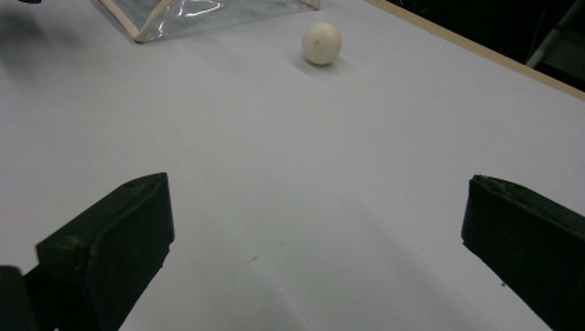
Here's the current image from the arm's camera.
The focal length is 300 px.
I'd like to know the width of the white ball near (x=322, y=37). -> About 3.7 centimetres
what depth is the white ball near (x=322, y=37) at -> About 28.3 centimetres
